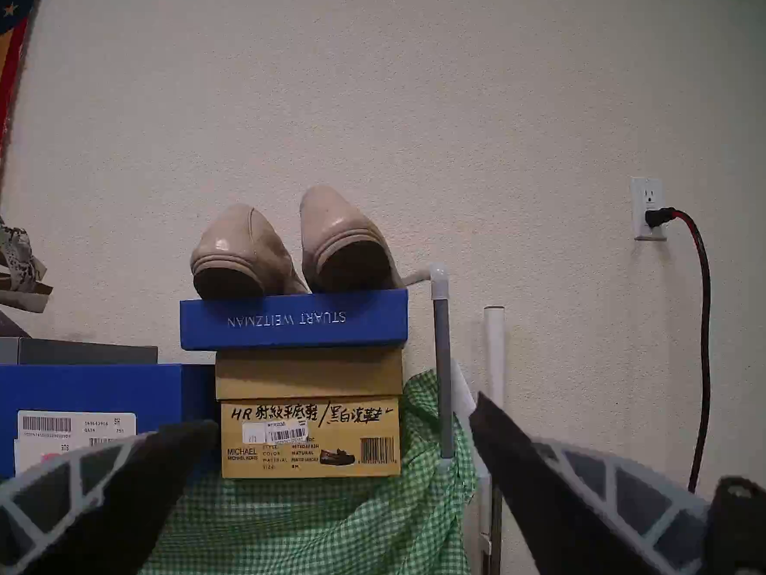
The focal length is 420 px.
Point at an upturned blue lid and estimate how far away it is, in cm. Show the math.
Location: (296, 318)
Endpoints: (179, 327), (408, 317)
Size in pixels = √((408 − 179)² + (327 − 317)²) = 229 px
True size ≈ 16.7 cm
Distance = focal length × true size / size in pixels = 420 × 16.7 / 229 = 30.6 cm
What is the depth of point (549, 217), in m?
0.67
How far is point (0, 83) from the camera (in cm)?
65.8
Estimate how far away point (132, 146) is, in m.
0.67
